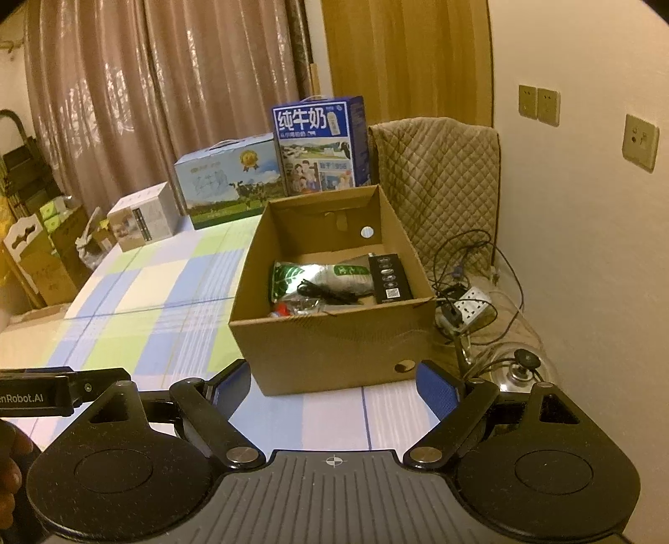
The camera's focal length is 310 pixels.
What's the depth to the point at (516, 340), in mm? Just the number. 749
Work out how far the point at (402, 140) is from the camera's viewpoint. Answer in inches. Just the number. 31.0
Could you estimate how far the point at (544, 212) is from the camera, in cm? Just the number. 68.7
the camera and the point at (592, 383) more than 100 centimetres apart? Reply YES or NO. NO
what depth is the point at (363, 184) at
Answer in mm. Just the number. 778
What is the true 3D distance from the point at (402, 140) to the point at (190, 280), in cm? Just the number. 65.6
